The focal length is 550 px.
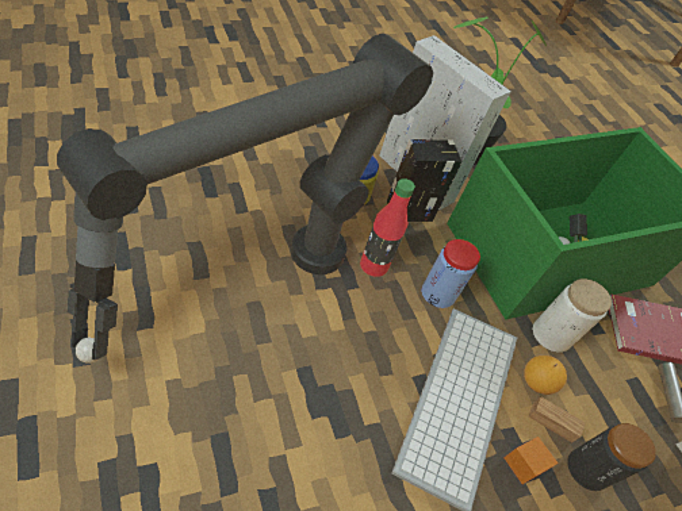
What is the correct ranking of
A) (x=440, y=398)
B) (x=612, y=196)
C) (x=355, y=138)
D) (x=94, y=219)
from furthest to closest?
(x=612, y=196), (x=440, y=398), (x=355, y=138), (x=94, y=219)

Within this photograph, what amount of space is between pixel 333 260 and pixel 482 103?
1.336ft

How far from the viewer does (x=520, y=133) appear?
1.533 meters

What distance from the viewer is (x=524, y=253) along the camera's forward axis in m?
1.050

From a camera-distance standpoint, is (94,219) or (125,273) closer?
(94,219)

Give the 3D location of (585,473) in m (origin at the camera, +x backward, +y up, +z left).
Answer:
(-0.919, -0.352, -0.388)

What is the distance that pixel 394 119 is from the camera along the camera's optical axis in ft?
4.202

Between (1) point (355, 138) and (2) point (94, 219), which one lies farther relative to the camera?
(1) point (355, 138)

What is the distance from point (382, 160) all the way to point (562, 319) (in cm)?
56.3

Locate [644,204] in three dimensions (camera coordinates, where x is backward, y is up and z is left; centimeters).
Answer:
(-124.5, 10.6, -63.6)

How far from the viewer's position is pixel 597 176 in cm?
131.6

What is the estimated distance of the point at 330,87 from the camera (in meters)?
0.803

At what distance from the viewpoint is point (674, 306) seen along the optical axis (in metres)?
1.242

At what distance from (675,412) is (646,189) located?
0.462 meters

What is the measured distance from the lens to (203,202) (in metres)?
1.173

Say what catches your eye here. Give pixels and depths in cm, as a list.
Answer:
- box (448, 111): 115.1 cm
- jar (451, 273): 103.1 cm

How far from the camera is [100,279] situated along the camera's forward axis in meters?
0.761

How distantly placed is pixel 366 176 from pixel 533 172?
1.152 feet
